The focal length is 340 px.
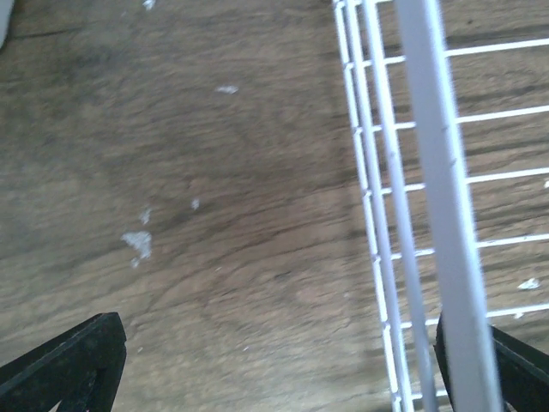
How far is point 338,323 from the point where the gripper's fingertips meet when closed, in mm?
76

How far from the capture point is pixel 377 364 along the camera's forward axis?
162mm

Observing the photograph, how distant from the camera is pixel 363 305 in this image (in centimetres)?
16.4

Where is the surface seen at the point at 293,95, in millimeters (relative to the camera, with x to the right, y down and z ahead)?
(8, -57, 170)

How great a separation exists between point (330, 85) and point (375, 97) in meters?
0.02

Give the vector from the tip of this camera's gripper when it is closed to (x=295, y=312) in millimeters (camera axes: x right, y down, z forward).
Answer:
(8, 15, 67)

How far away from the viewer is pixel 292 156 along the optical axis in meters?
0.17

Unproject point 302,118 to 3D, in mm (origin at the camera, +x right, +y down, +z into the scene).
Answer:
(12, -46, 169)

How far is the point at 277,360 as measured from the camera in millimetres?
160

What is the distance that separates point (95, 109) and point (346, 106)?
125mm

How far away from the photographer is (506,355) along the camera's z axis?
0.219 ft

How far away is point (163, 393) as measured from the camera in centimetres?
15.7

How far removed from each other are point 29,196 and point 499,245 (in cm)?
23.4

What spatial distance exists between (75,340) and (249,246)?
0.312 ft

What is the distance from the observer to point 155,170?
0.537 ft

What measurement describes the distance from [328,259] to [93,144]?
12.8 cm

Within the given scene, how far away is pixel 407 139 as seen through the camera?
6.73 inches

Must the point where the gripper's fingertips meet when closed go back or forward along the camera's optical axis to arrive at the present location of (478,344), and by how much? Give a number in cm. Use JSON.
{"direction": "back", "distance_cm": 2.2}

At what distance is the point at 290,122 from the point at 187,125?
0.168ft

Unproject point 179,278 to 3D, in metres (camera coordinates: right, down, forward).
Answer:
(-0.047, 0.033, 0.161)

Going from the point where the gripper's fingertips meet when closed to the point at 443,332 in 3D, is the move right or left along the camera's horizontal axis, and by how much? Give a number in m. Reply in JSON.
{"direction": "right", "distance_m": 0.044}

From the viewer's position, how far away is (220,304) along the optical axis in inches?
6.33
